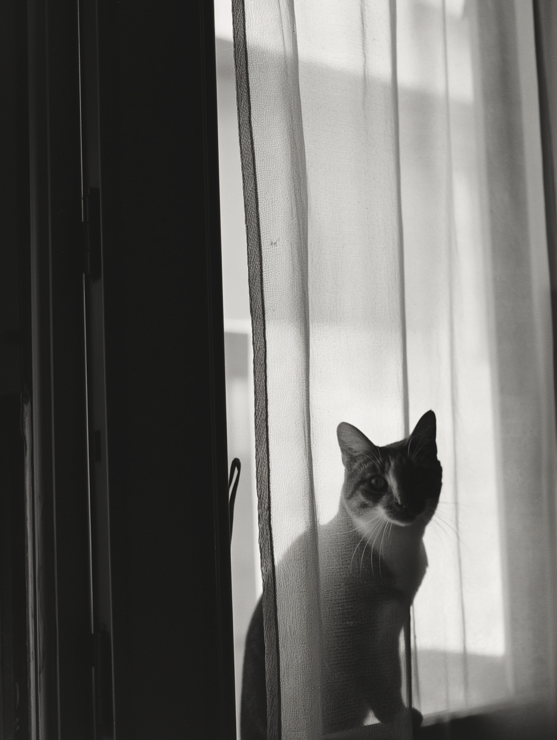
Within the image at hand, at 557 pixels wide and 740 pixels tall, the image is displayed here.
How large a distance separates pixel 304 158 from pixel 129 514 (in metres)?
0.48

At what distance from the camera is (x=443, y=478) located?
1.12 m

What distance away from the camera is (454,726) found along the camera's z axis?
1.07m

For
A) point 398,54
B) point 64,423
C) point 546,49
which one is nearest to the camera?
point 64,423

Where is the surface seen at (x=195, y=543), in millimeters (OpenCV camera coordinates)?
(-103, 215, 978)

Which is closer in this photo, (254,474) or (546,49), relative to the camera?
(254,474)

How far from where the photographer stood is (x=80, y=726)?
901mm

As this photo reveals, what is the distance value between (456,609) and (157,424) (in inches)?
19.3

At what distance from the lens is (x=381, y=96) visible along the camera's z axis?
1.06 metres

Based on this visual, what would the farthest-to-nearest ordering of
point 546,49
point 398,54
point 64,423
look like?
point 546,49, point 398,54, point 64,423

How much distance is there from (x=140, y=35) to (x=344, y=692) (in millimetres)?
844

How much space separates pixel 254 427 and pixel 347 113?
1.42 ft

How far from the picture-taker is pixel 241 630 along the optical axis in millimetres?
991

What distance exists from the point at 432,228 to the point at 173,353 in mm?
420

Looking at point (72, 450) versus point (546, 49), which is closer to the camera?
point (72, 450)

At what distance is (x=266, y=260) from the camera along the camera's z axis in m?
0.92

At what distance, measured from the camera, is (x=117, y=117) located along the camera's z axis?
3.16 feet

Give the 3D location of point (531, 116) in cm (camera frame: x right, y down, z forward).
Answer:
(41, -41, 126)

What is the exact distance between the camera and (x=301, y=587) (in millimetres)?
909

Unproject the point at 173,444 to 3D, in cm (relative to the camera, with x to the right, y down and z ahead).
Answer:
(-13, 9, 98)

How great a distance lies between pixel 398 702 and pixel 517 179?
2.60ft

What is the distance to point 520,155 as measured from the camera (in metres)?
1.24
